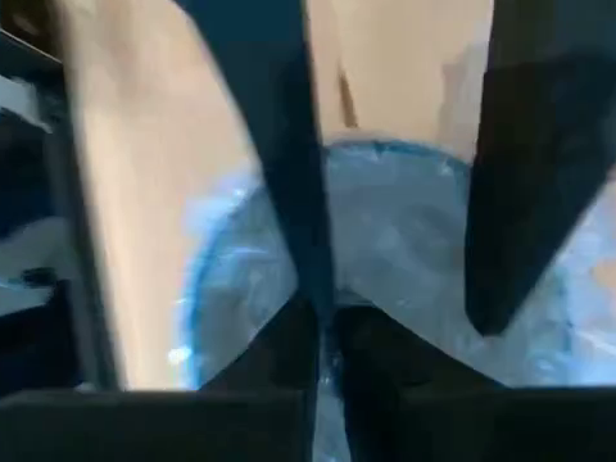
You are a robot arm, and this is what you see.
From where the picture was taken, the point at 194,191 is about 191 mm away.
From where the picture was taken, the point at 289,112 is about 68 mm away.
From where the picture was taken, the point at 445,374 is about 62 mm away.
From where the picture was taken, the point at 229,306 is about 108 mm away.
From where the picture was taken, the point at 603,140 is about 68 mm away.
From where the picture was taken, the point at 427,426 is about 49 mm away.
